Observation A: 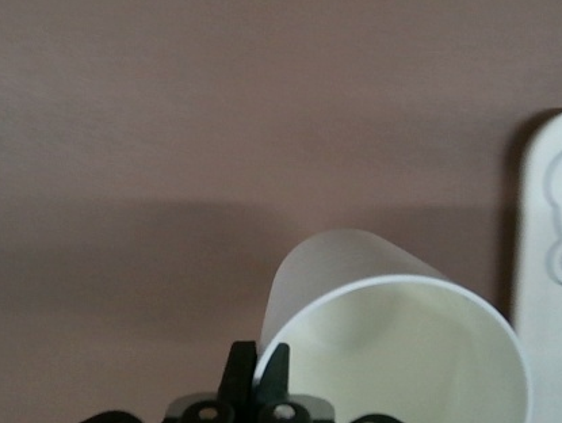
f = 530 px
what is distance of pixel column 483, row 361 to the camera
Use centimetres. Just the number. 16.0
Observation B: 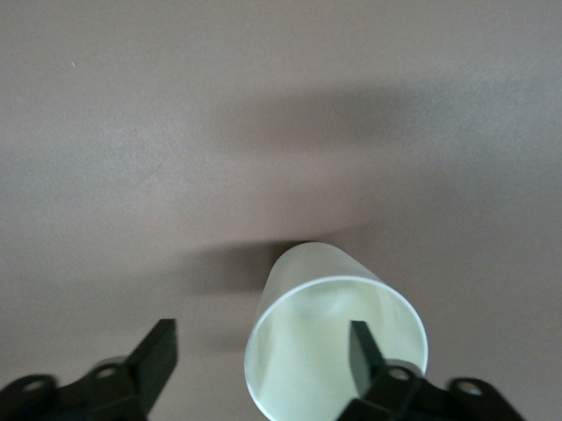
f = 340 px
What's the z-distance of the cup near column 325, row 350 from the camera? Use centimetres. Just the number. 19.8
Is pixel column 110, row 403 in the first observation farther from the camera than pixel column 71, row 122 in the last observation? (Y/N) Y
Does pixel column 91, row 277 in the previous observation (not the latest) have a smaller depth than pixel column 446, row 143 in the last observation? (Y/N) N
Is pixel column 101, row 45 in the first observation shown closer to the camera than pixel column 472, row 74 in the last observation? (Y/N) N
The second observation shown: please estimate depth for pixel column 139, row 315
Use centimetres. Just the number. 21.9
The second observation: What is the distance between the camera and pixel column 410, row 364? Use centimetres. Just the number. 11.7
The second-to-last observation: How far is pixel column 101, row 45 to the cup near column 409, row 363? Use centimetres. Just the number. 21.6
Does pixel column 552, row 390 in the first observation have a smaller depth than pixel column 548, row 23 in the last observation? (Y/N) N
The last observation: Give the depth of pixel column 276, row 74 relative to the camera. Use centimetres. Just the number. 19.3
